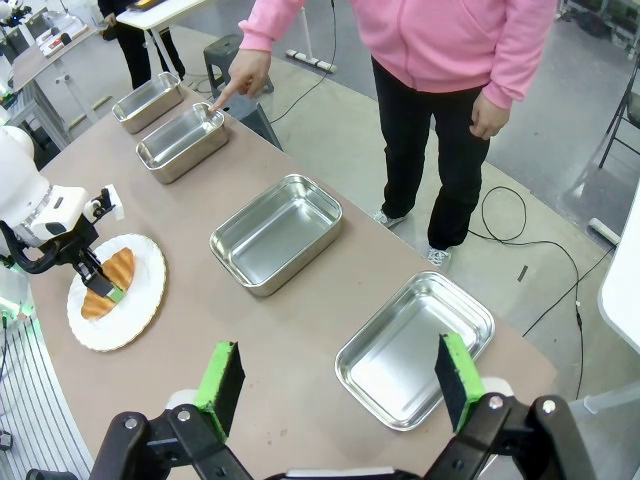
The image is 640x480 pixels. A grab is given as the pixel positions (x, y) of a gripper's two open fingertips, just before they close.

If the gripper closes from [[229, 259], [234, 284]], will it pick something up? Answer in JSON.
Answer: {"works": false, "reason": "finger_hits_object"}

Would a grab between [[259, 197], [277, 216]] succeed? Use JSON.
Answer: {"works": true}

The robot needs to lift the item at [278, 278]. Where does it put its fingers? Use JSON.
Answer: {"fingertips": [[316, 218], [351, 204]]}

